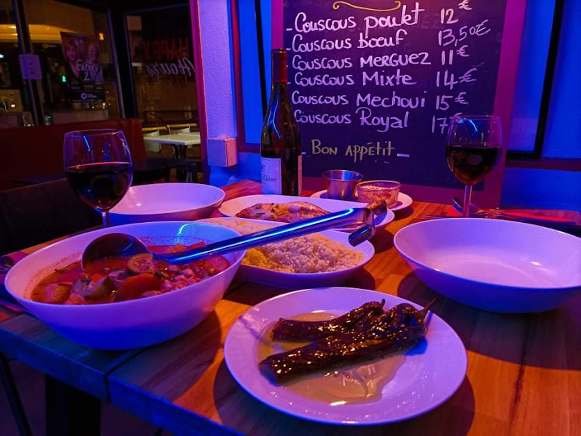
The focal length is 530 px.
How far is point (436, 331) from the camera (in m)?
0.49
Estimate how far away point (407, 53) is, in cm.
113.6
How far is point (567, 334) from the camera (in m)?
0.54
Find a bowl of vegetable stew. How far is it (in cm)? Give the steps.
Location: (125, 287)
Edges: (15, 298), (236, 271)
Size in pixels = √((236 − 15)² + (298 − 271)²) = 223 px
Physical size ≈ 21.3 cm
Distance from the camera = focal length × physical size / size in pixels = 530 × 21.3 / 223 = 50.6 cm
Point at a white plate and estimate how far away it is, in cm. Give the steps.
Location: (397, 396)
Edges: (226, 344), (464, 377)
Size in pixels = √((464 − 226)² + (377 − 344)²) = 240 px
Physical size ≈ 20.1 cm
Distance from the camera = focal length × physical size / size in pixels = 530 × 20.1 / 240 = 44.4 cm
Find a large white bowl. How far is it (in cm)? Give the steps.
Location: (167, 203)
Edges: (110, 210), (224, 195)
Size in pixels = √((224 − 110)² + (210 − 195)²) = 115 px
Physical size ≈ 21.0 cm
Distance from the camera = focal length × physical size / size in pixels = 530 × 21.0 / 115 = 96.8 cm
